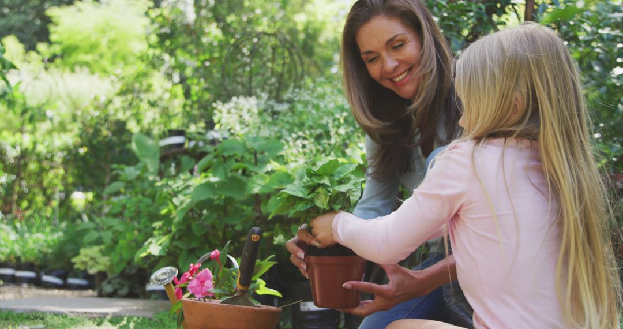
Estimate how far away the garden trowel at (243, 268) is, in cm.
154.3
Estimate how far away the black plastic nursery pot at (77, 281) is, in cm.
460.9
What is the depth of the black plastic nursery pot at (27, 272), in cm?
498.4
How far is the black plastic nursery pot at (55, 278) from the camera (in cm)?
476.6
